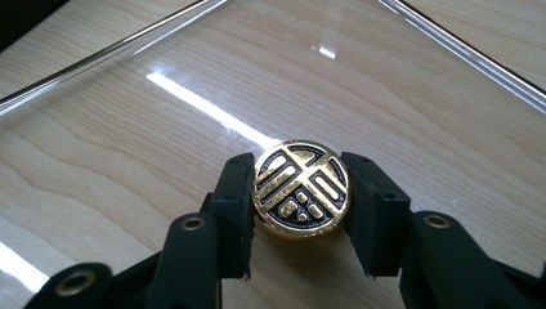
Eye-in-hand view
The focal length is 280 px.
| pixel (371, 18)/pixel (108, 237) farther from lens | Pixel (371, 18) |
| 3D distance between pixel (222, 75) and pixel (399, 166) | 3.9 inches |
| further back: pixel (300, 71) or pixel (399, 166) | Pixel (300, 71) |
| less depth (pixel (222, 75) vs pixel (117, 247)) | Pixel (117, 247) |
